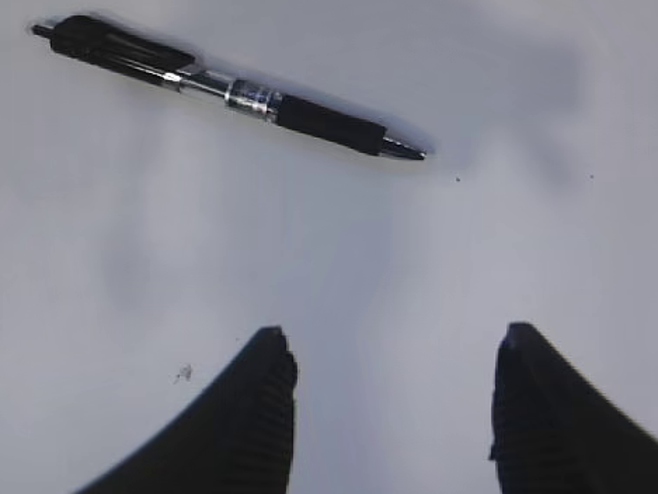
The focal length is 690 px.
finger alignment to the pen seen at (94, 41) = Left: 10.1 cm, up: 2.3 cm
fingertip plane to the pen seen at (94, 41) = 15.0 cm
